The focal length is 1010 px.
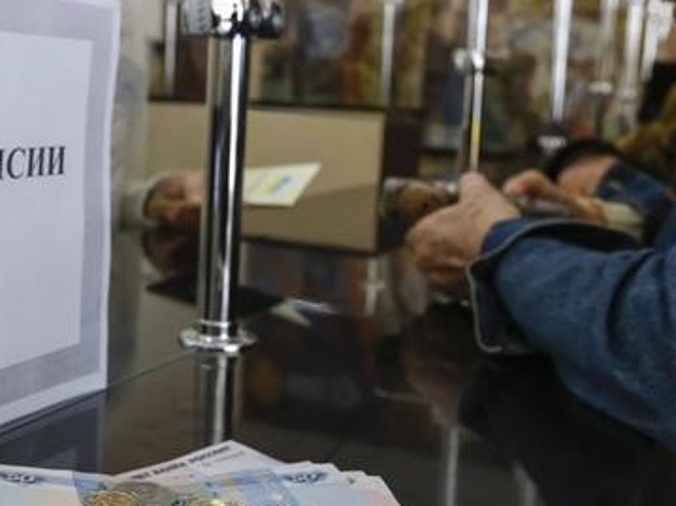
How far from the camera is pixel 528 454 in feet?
1.99

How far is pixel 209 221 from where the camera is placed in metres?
0.72

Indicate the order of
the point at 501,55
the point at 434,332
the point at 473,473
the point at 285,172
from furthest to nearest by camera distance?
the point at 501,55
the point at 285,172
the point at 434,332
the point at 473,473

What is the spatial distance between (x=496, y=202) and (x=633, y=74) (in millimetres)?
4480

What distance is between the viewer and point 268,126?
324cm

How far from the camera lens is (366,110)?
3.47 metres

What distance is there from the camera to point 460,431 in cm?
62

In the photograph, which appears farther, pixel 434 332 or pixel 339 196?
pixel 339 196

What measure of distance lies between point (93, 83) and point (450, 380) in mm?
344

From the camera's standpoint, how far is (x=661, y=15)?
18.8 ft

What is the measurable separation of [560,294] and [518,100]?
5076 millimetres

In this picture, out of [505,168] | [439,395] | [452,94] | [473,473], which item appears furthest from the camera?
[452,94]

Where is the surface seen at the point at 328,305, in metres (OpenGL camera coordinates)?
(-0.01, -0.05, -0.93)

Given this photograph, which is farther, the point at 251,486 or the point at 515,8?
the point at 515,8

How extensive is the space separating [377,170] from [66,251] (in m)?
2.57

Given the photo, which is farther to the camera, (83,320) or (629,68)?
(629,68)

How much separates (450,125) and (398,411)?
17.2 ft

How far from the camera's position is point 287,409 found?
2.02 feet

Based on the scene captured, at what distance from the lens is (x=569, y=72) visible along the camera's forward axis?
626 centimetres

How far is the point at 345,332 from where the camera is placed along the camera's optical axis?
839 mm

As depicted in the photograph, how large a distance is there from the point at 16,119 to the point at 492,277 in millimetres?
439

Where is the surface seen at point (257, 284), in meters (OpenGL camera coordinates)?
(-0.08, -0.03, -0.99)

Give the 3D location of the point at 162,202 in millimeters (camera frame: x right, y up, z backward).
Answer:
(-220, 64, -1255)
